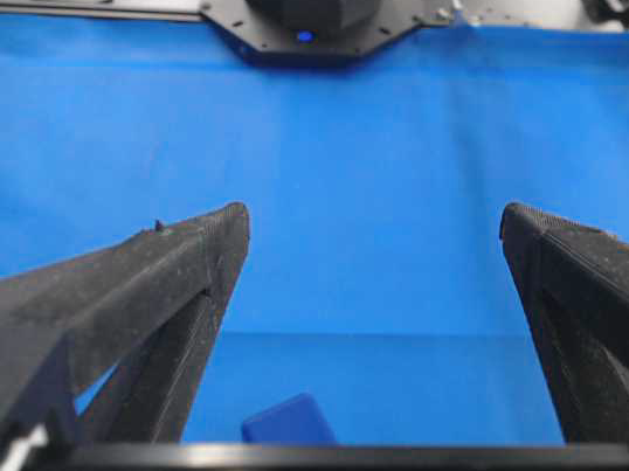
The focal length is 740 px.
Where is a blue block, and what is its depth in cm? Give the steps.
Location: (289, 423)
Endpoints: (246, 418), (324, 418)
Apparent size = 324 - 246 = 78 px
True size ≈ 4.1 cm
Depth = focal length × true size / apparent size = 740 × 4.1 / 78 = 38.9 cm
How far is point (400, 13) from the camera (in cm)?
65.2
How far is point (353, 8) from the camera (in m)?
0.625
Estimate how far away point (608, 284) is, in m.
0.106
